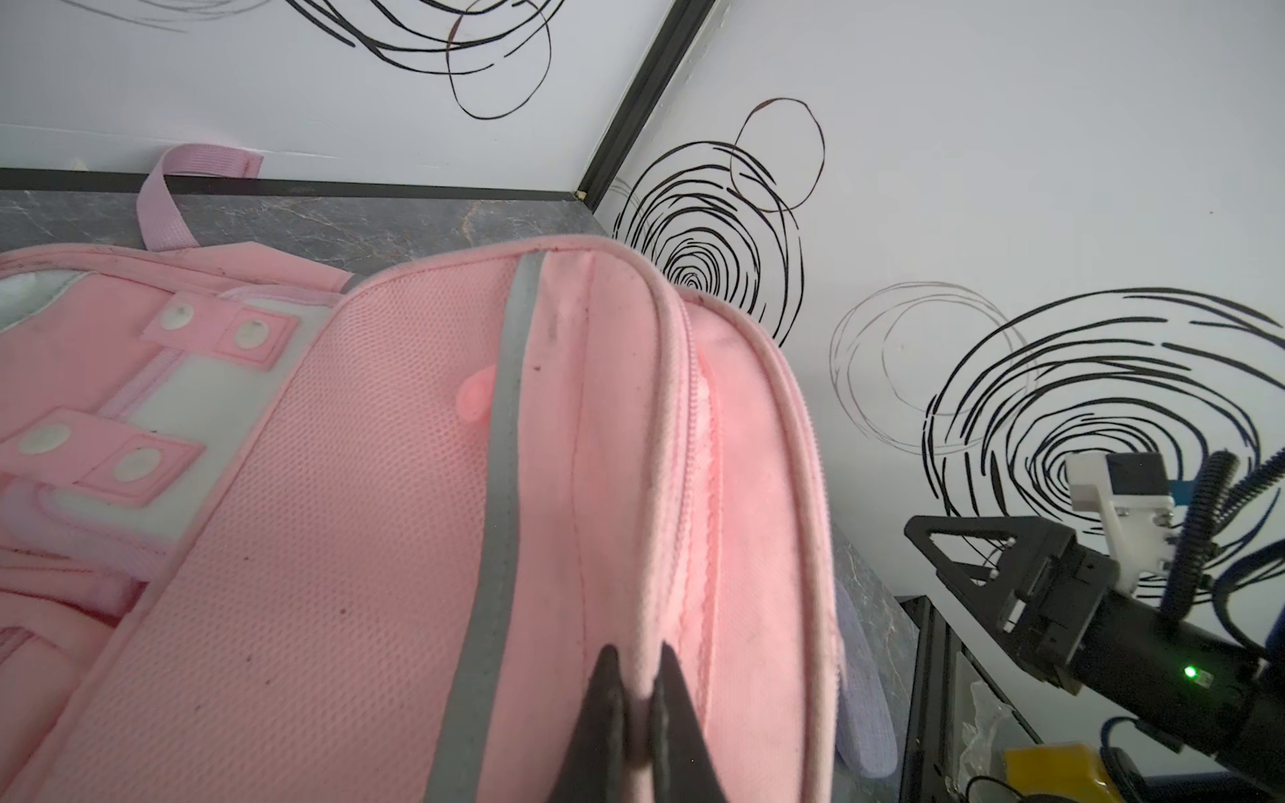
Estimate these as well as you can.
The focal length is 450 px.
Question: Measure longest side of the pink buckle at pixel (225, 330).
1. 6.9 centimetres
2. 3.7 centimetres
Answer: 1

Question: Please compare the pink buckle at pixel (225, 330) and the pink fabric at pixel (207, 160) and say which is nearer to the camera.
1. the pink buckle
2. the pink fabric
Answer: 1

